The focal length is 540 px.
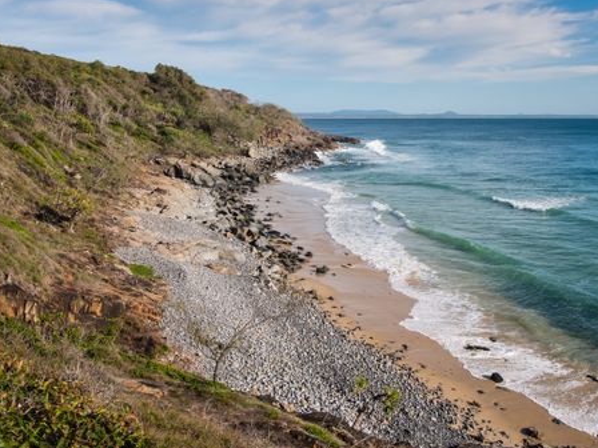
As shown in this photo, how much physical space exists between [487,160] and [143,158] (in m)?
52.3

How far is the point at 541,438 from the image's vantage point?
1427 cm

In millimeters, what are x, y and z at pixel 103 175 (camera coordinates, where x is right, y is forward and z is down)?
(-10788, 31106, -2735)

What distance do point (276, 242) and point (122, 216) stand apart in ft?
28.8

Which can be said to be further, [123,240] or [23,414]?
[123,240]

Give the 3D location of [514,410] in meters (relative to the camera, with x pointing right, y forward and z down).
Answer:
(6.42, 15.56, 5.55)

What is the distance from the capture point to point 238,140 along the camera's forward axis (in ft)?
215

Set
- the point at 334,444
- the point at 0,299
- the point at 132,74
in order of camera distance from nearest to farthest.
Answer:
the point at 334,444 < the point at 0,299 < the point at 132,74

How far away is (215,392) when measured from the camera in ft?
40.2

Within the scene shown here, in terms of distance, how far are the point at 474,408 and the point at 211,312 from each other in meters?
9.34

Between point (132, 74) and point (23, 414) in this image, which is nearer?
point (23, 414)

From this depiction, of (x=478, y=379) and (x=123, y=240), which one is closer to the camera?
(x=478, y=379)

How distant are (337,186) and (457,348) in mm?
36032

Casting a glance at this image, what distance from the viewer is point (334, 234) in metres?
35.0

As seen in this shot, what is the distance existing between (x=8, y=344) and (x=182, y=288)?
10258 mm

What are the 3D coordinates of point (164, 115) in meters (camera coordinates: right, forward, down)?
(-14.02, 58.16, -11.52)

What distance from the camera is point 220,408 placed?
11.2m

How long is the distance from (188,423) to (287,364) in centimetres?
823

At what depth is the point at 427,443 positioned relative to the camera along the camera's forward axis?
13.7 meters

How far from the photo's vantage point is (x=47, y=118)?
115 ft

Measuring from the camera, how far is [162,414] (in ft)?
30.5

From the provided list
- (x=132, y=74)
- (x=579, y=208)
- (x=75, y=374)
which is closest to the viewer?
(x=75, y=374)

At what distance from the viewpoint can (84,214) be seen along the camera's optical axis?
2298 centimetres
